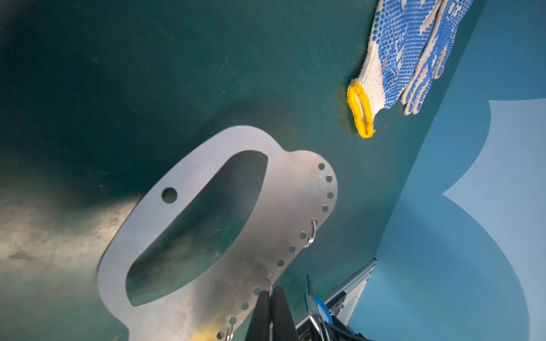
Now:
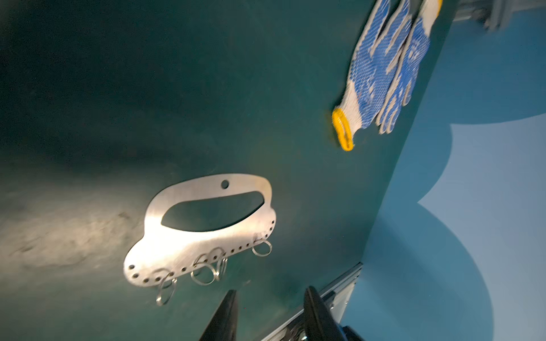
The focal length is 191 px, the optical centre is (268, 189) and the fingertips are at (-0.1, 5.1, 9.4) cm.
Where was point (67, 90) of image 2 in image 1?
out of view
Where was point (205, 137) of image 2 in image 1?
[159, 129]
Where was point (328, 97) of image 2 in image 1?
[342, 67]
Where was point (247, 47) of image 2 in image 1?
out of view
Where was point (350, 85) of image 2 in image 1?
[373, 49]
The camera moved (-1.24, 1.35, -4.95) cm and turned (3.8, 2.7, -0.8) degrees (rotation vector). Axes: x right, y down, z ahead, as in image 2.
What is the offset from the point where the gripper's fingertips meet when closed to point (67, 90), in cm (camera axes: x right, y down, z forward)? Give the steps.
In image 1: out of view, so can't triangulate
Depth ≈ 9.1 cm
Right of the camera ≈ -9.6 cm
Down from the camera ≈ -4.5 cm
From the fingertips = (right, down, depth) - fingertips = (-9.6, -4.5, 9.1) - (-0.1, 5.1, 9.4) = (-9.5, -9.6, -0.3) cm
Would closing now pinch that exact spot? no
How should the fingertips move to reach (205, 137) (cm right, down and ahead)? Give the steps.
In image 1: (159, 129)
Lens distortion: small
Without the rotation = (159, 129) rotated by (-3.8, -2.7, 0.8) degrees = (150, 140)
Shift in x = 150 - 205 = -55 px
Pixels from centre = 150 - 268 = -118 px
Depth = (focal length · move right - pixels from centre · move ahead) / shift = (191 · (-1.24) - (-118) · (-4.95)) / (-55) = (-236.84 - 584.1) / (-55) = -820.94 / (-55) = 14.9 cm
Right of the camera ≈ -5.0 cm
Down from the camera ≈ -3.8 cm
From the fingertips = (right, down, depth) - fingertips = (-5.0, -3.8, 14.9) - (-0.1, 5.1, 9.4) = (-4.9, -8.9, 5.5) cm
Would closing now pinch that exact spot? no
